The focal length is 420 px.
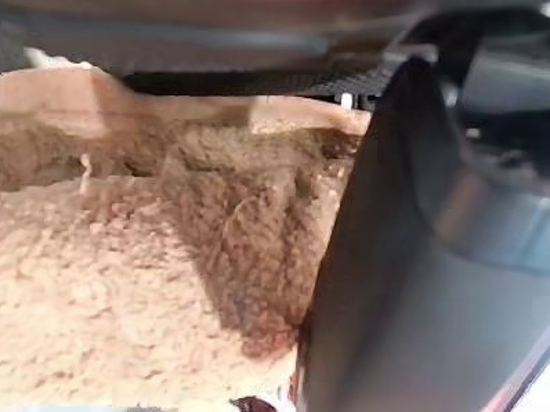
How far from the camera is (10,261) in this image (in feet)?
0.309

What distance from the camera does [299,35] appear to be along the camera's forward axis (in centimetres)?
6.1

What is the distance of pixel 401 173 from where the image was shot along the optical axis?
0.233ft

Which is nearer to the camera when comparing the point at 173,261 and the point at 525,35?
the point at 525,35

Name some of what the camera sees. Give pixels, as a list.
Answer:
- cloth (72, 282)

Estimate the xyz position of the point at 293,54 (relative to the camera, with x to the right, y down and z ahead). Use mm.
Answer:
(3, -24, 66)

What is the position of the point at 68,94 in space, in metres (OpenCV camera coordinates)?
(-0.049, -0.026, 0.101)

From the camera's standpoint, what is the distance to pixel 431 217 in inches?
2.69

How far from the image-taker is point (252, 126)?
102 mm

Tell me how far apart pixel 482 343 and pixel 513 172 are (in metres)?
0.035

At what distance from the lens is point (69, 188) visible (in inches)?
3.68

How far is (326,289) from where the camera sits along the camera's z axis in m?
0.092

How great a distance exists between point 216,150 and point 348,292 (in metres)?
0.044

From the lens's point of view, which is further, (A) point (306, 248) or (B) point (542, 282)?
(A) point (306, 248)

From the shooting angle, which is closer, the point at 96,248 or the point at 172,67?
the point at 172,67

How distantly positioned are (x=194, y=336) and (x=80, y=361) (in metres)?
0.027

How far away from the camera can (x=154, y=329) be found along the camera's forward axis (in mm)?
92
